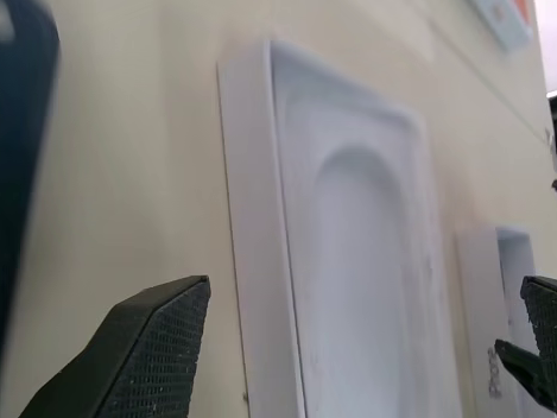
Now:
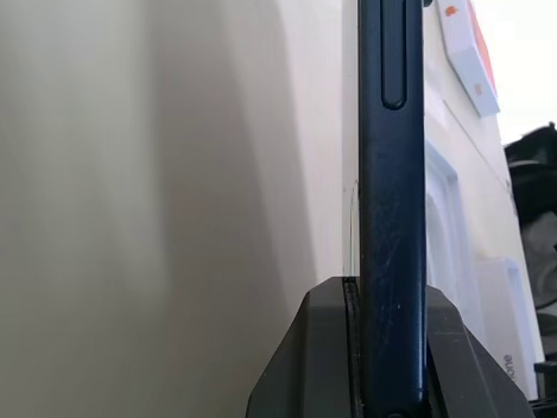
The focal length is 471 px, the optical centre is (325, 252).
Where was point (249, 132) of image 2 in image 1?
out of view
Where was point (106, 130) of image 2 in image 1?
out of view
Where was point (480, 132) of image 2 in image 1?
[506, 71]
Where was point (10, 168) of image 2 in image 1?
out of view
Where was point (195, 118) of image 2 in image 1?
out of view
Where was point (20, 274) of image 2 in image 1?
out of view
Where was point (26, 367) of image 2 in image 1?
out of view
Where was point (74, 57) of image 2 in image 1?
out of view
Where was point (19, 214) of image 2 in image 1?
out of view
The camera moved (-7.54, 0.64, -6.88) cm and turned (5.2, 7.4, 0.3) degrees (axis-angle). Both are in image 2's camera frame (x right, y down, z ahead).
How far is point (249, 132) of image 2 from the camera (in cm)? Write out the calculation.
In image 1: out of view, so can't triangulate
Depth ≈ 13.6 cm
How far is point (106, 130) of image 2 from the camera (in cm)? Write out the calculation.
In image 1: out of view, so can't triangulate
Depth ≈ 9.4 cm
